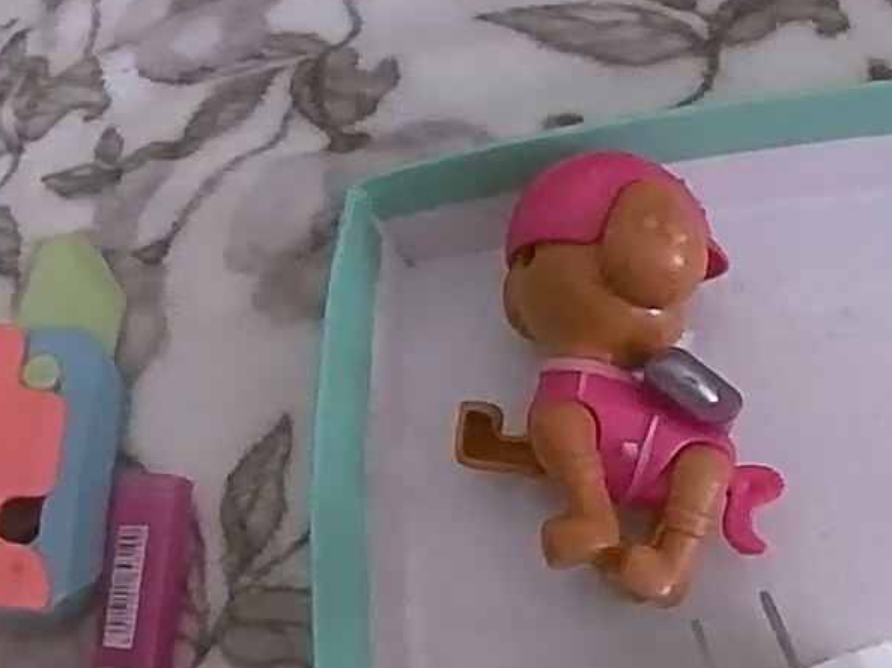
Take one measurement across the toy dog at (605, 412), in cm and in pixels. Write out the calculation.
Real span: about 7.5 cm
Edges: (544, 171), (653, 603)
Span in the image = sqrt((653 - 544)^2 + (603 - 171)^2) = 446 px
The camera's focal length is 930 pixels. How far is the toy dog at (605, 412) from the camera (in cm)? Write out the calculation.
Depth = focal length * real span / span in the image = 930 * 7.5 / 446 = 15.6 cm
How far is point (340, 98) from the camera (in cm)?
22.2
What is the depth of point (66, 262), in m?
0.21
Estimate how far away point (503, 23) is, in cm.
22.2
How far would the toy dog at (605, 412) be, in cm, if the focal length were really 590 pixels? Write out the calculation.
Depth = focal length * real span / span in the image = 590 * 7.5 / 446 = 9.9 cm
